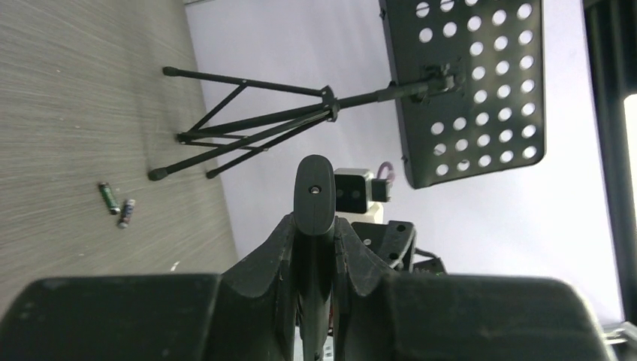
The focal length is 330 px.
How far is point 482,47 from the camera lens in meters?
0.58

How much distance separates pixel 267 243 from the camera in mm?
105

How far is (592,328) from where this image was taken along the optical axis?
3.1 centimetres

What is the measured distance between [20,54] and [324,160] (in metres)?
0.39

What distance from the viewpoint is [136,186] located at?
470 millimetres

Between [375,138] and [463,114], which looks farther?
[375,138]

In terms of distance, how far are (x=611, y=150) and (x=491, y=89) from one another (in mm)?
1830

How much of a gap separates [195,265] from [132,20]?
437mm

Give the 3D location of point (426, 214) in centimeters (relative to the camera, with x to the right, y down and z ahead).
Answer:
(27.3, 8.5, 82.2)

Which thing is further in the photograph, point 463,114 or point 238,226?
point 238,226

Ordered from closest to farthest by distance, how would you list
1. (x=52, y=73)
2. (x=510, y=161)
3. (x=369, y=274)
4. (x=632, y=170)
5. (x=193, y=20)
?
1. (x=369, y=274)
2. (x=52, y=73)
3. (x=510, y=161)
4. (x=193, y=20)
5. (x=632, y=170)

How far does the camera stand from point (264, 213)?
2.745ft

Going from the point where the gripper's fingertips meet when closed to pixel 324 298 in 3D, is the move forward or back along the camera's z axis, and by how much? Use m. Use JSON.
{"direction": "back", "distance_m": 0.022}

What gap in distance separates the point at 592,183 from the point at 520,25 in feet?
1.59

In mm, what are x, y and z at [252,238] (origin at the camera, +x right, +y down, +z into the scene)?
(-173, 148, 844)

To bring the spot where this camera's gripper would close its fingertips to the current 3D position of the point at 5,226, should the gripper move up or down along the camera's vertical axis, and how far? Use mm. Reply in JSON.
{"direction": "down", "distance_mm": 21}

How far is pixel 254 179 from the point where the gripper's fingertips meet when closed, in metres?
0.70

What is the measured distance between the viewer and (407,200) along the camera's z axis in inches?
32.31

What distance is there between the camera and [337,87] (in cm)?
80.7

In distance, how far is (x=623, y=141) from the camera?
6.033 feet

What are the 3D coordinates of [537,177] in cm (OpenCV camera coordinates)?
(54.6, -1.0, 80.2)

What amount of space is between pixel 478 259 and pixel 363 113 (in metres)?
0.47

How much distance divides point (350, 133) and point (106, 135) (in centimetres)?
53.4

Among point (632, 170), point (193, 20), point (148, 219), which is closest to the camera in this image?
point (148, 219)

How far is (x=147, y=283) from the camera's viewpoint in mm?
34

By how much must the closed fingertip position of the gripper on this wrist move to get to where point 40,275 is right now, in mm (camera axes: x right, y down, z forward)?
(-260, 71, 154)
